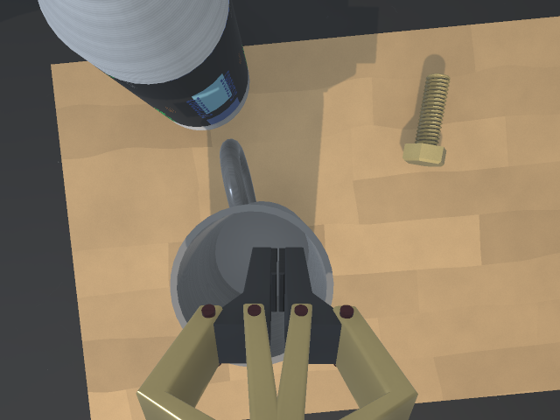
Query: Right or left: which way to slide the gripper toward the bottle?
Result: left
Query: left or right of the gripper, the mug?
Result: left
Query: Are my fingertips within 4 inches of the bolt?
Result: nope
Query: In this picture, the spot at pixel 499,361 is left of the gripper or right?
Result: right
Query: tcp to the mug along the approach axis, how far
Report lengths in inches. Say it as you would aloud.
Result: four inches
